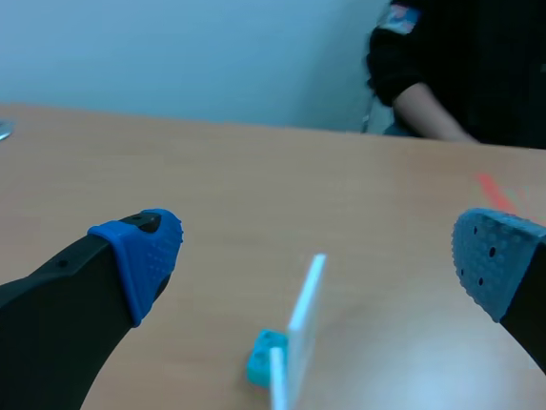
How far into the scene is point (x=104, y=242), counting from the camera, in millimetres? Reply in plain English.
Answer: Roughly 85 millimetres.
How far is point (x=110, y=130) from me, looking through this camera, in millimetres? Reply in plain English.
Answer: It's 528 millimetres away.
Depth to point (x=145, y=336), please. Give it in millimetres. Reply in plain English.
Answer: Point (x=145, y=336) sits about 284 millimetres away.
